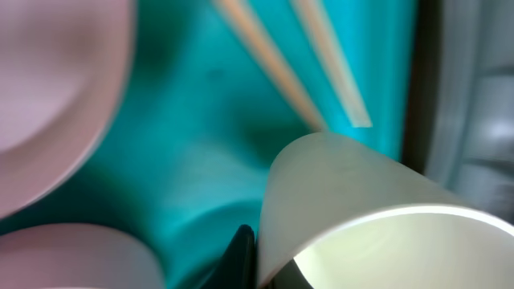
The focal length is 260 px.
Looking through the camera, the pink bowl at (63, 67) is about ten centimetres away.
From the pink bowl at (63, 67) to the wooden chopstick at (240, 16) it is seven centimetres.
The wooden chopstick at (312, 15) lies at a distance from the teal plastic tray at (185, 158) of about ten centimetres.
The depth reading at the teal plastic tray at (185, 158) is fourteen centimetres.
